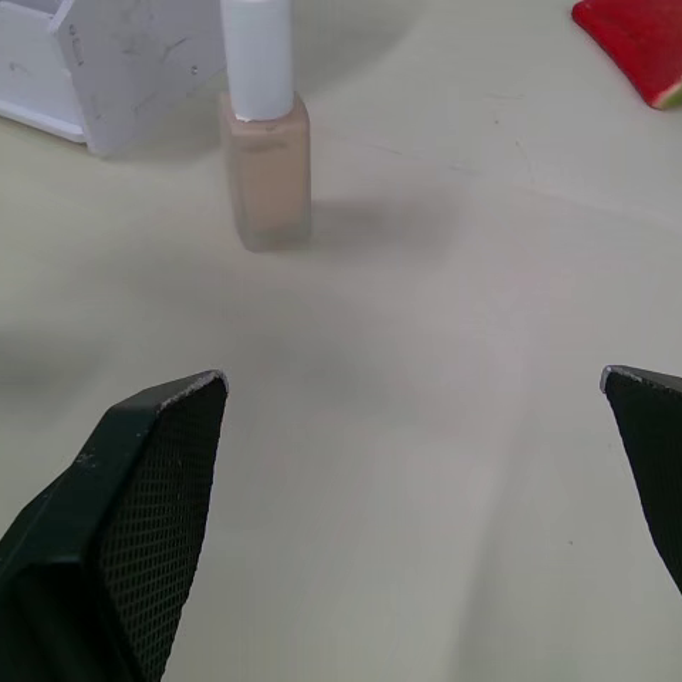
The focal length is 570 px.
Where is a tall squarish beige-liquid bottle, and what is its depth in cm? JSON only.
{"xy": [264, 128], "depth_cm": 21.4}
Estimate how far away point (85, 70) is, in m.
0.258
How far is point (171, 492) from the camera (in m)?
0.073
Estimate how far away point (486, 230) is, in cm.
27.0
